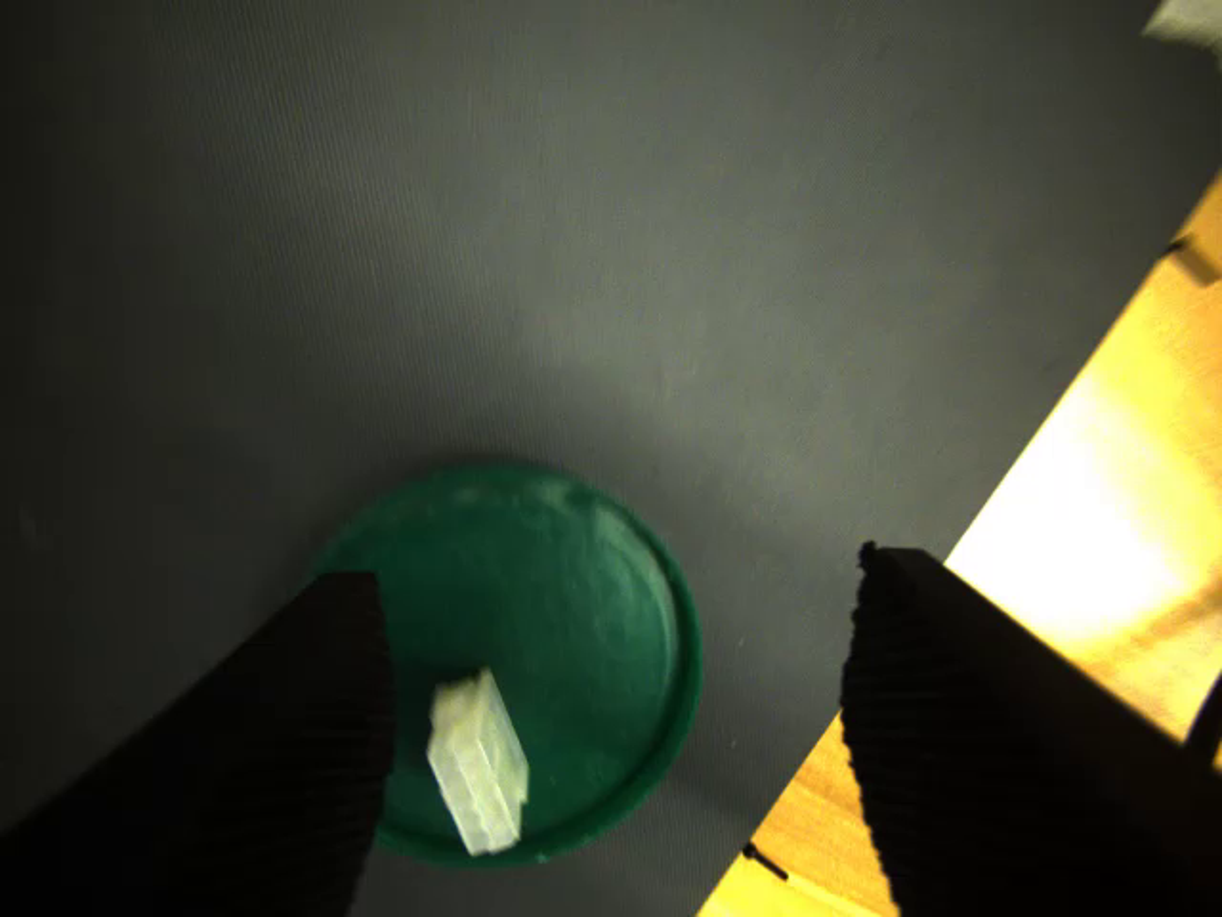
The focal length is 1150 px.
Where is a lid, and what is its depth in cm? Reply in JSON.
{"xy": [575, 593], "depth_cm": 21.1}
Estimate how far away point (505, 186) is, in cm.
19.7
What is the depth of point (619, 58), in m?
0.192
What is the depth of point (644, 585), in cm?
21.2
